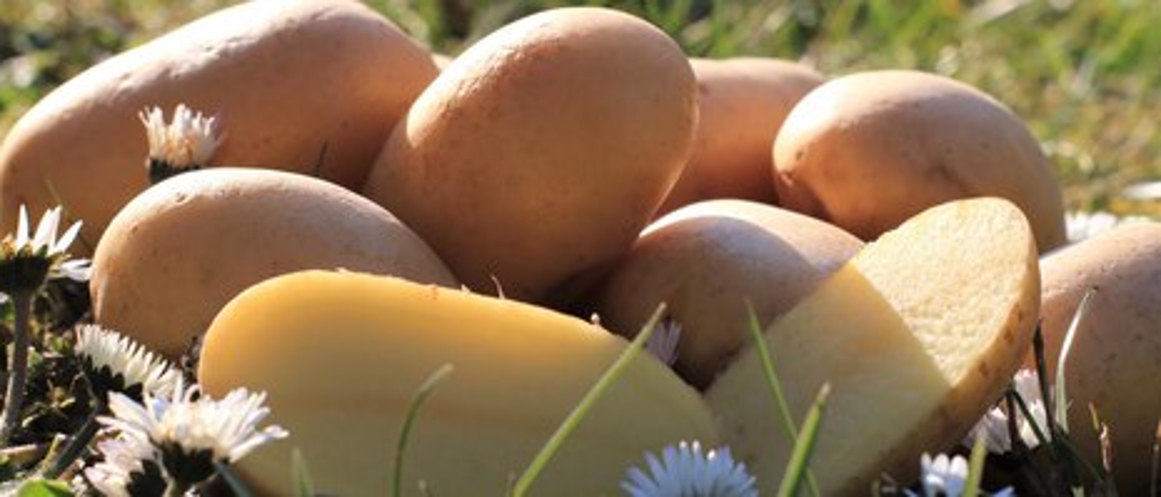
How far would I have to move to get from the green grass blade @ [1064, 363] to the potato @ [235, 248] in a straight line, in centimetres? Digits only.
13.3
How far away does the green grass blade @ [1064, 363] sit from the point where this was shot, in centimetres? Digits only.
48.2
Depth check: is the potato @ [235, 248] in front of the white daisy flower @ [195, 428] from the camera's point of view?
no
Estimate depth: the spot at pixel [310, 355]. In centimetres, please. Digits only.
43.3
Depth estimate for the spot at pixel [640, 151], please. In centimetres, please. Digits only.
49.5
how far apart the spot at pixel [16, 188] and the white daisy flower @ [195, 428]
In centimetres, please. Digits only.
17.0
